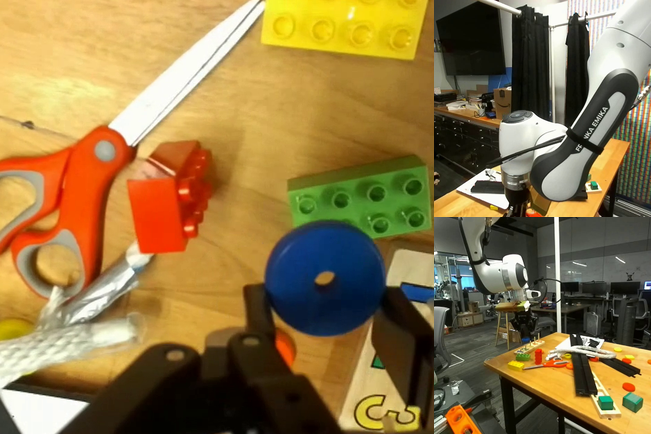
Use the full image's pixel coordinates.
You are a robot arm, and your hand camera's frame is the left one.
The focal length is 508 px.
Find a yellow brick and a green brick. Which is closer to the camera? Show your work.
Yellow brick: pixel (341, 32), depth ≈ 20.9 cm
Green brick: pixel (359, 194), depth ≈ 23.9 cm
Compare the depths: 20.9 < 23.9
Answer: yellow brick
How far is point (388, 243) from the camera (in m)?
0.27
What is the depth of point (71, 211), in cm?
26.5
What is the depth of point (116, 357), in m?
0.32
